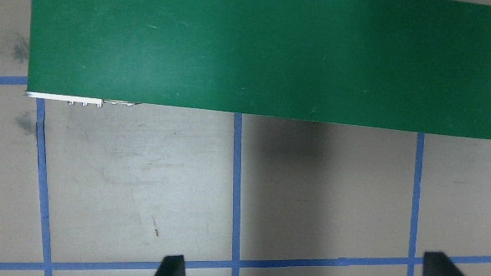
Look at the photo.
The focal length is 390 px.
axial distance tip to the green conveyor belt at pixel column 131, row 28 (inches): 10.2
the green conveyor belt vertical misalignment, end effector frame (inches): up: 5.1
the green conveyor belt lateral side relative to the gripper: left
